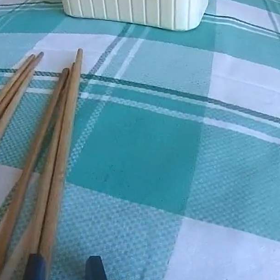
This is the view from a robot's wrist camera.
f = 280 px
1. Please report the distance between the lens and the surface at (x=121, y=277). [inches]
4.7in
2. Depth reading at the cloth-covered table near (x=274, y=156)? [inches]
6.8in
3. How far is the surface at (x=79, y=221) from me, looking through this camera? [inches]
5.4in
4. Which is further into the scene, the surface at (x=225, y=53) or the surface at (x=217, y=109)?
The surface at (x=225, y=53)
5. Roughly how far is the surface at (x=261, y=125) from the cloth-covered table near (x=274, y=156) in the actual scene? [inches]
1.1in
